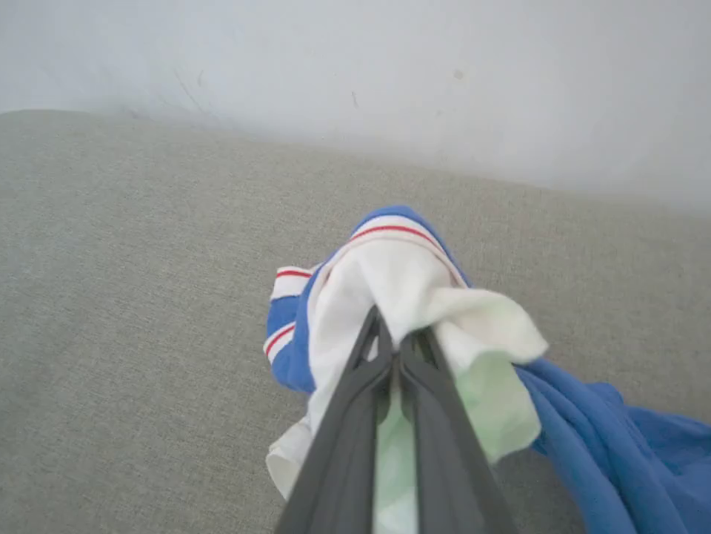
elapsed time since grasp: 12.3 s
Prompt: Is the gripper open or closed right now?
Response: It's closed, with the fingertips pinching the fabric.

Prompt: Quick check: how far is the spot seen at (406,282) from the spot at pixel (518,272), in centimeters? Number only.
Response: 21.0

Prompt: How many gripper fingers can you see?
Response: Two gripper fingers are visible.

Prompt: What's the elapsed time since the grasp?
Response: 12.3 s

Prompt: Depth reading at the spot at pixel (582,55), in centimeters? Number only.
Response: 31.6

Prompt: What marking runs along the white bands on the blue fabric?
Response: A thin red stripe runs along the white bands.

